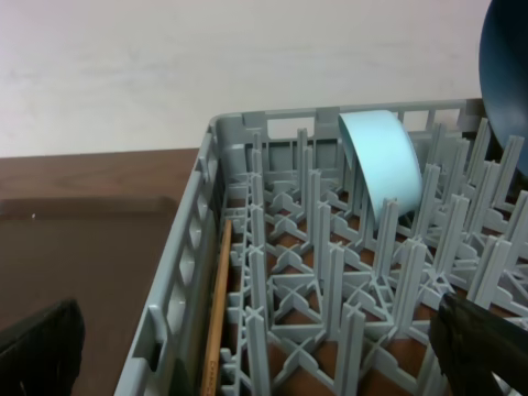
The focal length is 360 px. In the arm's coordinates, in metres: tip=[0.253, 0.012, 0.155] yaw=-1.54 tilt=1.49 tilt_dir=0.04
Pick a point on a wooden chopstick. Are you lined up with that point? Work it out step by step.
Wooden chopstick: pixel (220, 308)
Going straight down, the gripper lands: below the picture
Offset right in the picture ~ -0.040 m
Offset up in the picture ~ 0.141 m
Picture right, in the arm's axes = (cos(yaw), sin(yaw)) = (cos(-1.54), sin(-1.54)) = (0.031, -1.000)
Picture up, in the arm's axes = (-sin(yaw), cos(yaw)) = (1.000, 0.031)
Move = offset right * picture right + offset up * picture up = -0.040 * (0.031, -1.000) + 0.141 * (1.000, 0.031) = (0.140, 0.044) m
Target = tip + move = (0.253, 0.012) + (0.140, 0.044) = (0.393, 0.056) m
Length of the move = sqrt(0.140**2 + 0.044**2) = 0.147 m
Lined up (within 0.02 m)? 0.147 >= 0.02, so no
